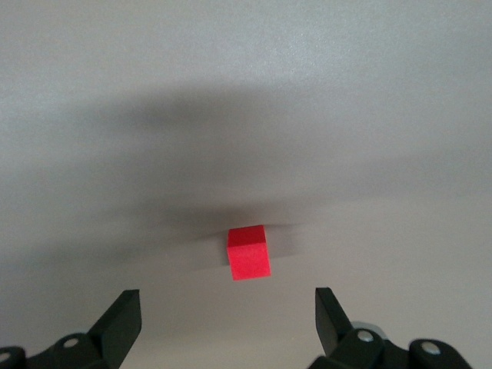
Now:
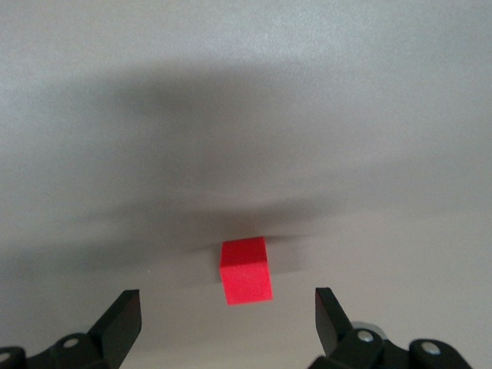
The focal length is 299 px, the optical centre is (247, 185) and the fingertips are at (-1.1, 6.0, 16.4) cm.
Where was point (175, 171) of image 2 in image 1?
[187, 172]
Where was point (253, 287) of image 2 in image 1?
[255, 263]
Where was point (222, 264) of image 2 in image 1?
[229, 246]
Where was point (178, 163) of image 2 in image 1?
[189, 165]
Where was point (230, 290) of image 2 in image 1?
[235, 267]
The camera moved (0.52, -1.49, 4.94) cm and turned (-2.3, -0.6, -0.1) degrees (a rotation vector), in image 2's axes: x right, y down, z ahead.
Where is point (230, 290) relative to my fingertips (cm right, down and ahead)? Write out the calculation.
Same point in image 1: (235, 267)
Lens distortion: small
With the camera's turn undone = (235, 267) rotated by (2.3, 0.6, 0.1) degrees = (238, 254)
Shift in y = 254 - 290 = -36 px
Pixels from centre = 254 - 185 = 69 px
Depth = (focal length * move down - pixels from centre * move ahead) / shift = (299 * (-1.49) - 69 * 4.94) / (-36) = (-445.51 - 340.86) / (-36) = -786.37 / (-36) = 21.8 cm
Right of the camera = (x - centre x) * depth / focal length = (230 - 247) * 21.8 / 299 = -1.2 cm
Down from the camera = (y - centre y) * depth / focal length = (290 - 185) * 21.8 / 299 = 7.7 cm
From the fingertips = (right, down, depth) - fingertips = (-1.2, 7.7, 21.8) - (-1.1, 6.0, 16.4) = (-0.1, 1.7, 5.4) cm
Between the fingers? no
